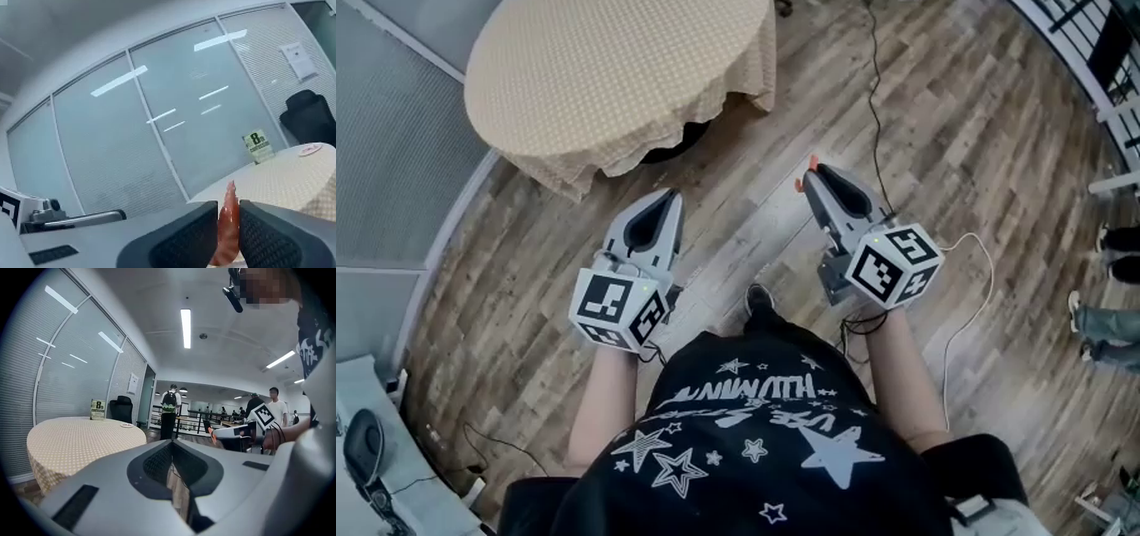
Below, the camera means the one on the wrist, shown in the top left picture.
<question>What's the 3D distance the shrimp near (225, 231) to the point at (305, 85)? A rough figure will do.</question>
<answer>1.95 metres</answer>
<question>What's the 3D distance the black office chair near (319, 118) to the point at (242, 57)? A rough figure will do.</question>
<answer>1.02 metres</answer>
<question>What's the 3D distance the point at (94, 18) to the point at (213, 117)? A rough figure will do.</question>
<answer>2.05 metres</answer>
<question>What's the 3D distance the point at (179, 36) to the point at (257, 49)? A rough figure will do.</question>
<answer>0.88 metres</answer>
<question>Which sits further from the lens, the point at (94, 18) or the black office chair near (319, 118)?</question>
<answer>the point at (94, 18)</answer>
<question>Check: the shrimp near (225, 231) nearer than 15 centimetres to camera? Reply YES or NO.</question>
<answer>YES</answer>
